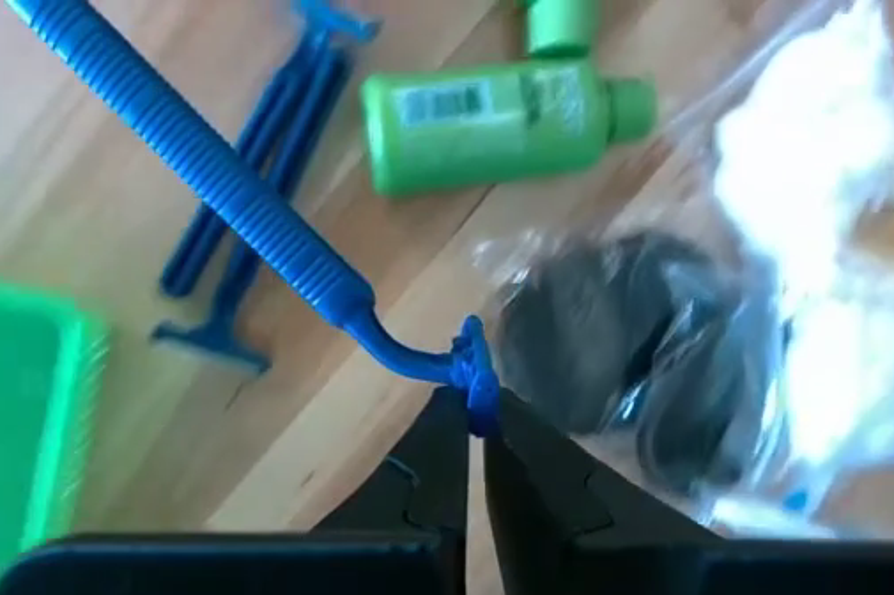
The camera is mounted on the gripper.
Would the green bottle located at column 507, row 123 make it through a 7 cm-wide passage?
(1) Yes
(2) No
(1)
How long is the green bottle located at column 507, row 123 in reality?
(1) 9.9 cm
(2) 6.2 cm
(3) 15.8 cm
(4) 3.9 cm
(1)
How far is the ribbed handle from where the picture was taken?
(1) 17.9 cm
(2) 9.6 cm
(3) 5.2 cm
(2)
How far into the scene is the green bottle located at column 507, row 123, counting from the camera?
(1) 157.7 cm
(2) 18.4 cm
(3) 77.1 cm
(4) 37.7 cm
(2)
Could you work out the distance between the green bottle located at column 507, row 123 and the ribbed handle located at column 231, row 179?
(1) 3.8 cm
(2) 11.4 cm
(3) 6.6 cm
(4) 2.2 cm
(2)
